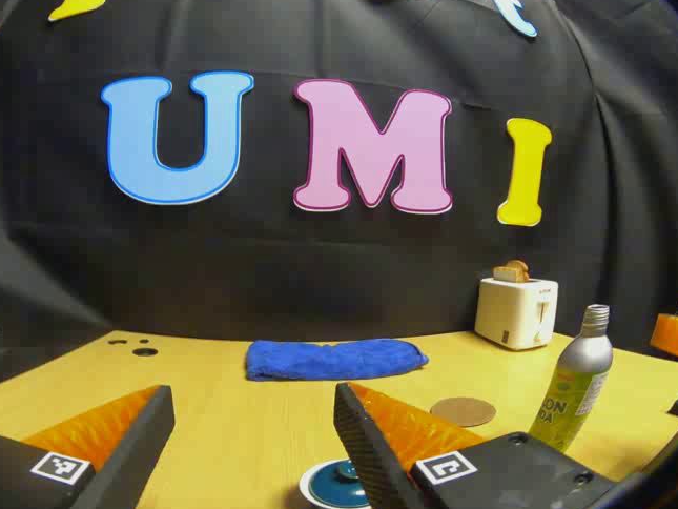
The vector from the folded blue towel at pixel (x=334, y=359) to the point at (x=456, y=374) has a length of 0.24 metres.
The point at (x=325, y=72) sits 0.65 metres from the camera.
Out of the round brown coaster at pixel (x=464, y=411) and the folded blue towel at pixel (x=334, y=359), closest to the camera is the round brown coaster.
